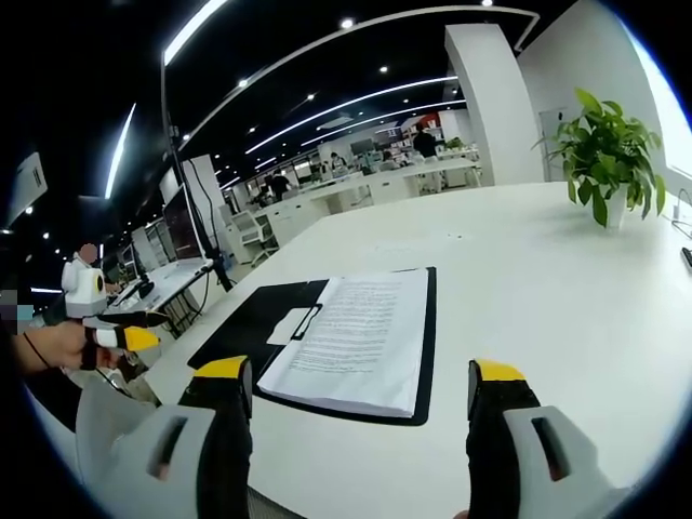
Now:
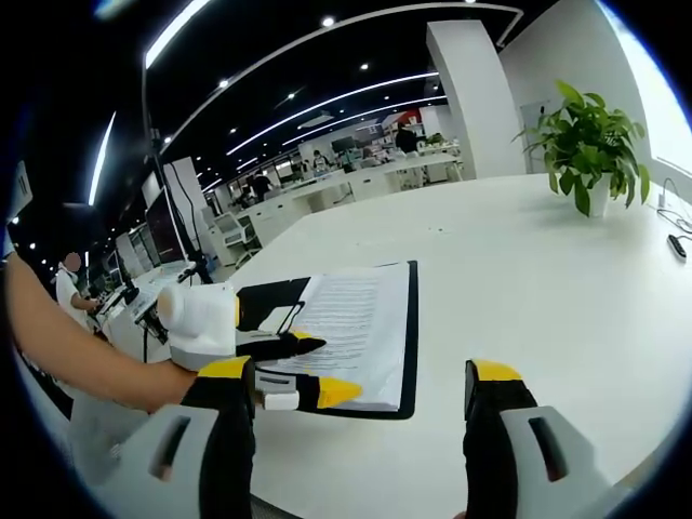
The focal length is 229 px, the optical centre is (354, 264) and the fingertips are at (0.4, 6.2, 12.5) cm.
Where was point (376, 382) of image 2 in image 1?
[392, 387]
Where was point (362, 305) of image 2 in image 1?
[380, 310]
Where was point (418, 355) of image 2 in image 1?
[435, 361]
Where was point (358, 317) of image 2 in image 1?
[376, 321]
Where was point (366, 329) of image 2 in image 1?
[383, 334]
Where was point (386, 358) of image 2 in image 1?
[402, 363]
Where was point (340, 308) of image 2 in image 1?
[357, 312]
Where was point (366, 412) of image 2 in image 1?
[380, 417]
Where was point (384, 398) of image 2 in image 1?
[398, 404]
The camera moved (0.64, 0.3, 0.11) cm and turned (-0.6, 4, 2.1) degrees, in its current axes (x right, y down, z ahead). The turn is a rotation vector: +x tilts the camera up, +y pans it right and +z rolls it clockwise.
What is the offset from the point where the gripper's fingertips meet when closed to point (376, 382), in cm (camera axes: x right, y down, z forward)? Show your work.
Match in image 1: (392, 387)
Lens distortion: too large to triangulate
Estimated depth: about 22.6 cm
Right of the camera: about 2.5 cm
Down from the camera: about 13.0 cm
Offset = (right, down, depth) - fingertips = (2.5, 13.0, 22.6) - (0.4, 6.2, 12.5) = (2.1, 6.8, 10.1) cm
Would closing now pinch that exact spot? no
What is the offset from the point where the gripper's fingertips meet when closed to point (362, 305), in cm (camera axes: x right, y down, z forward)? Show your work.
Match in image 1: (380, 310)
Lens distortion: small
Without the rotation = (380, 310) rotated by (0.6, -4, -2.1) degrees = (365, 307)
Parallax in x = 365 - 362 = 3 px, too small to triangulate
Estimated depth: about 36.5 cm
Right of the camera: about 1.3 cm
Down from the camera: about 6.7 cm
Offset = (right, down, depth) - fingertips = (1.3, 6.7, 36.5) - (0.4, 6.2, 12.5) = (0.9, 0.5, 24.0) cm
Would closing now pinch that exact spot? no
